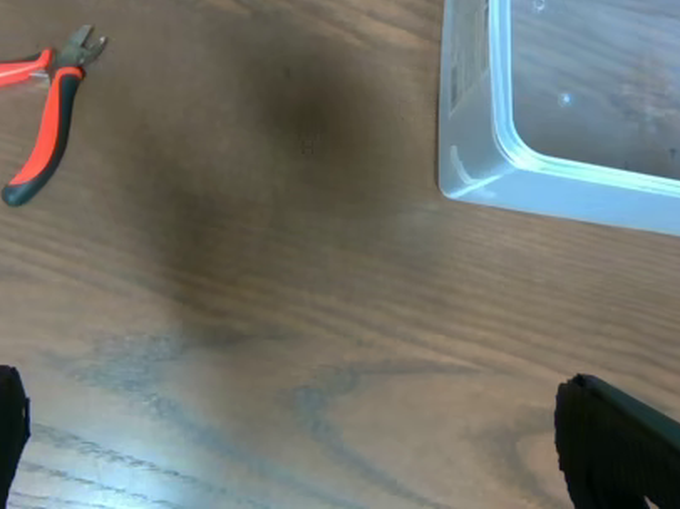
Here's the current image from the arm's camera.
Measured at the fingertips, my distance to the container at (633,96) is 14 inches.
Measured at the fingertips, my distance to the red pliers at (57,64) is 11 inches.
